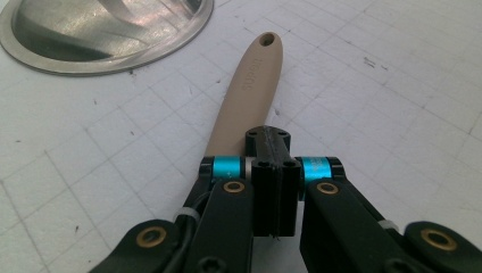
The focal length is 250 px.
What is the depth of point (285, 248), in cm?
9.6
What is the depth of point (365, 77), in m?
0.146
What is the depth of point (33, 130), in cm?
12.2
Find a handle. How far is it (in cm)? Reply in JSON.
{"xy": [250, 93], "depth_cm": 10.4}
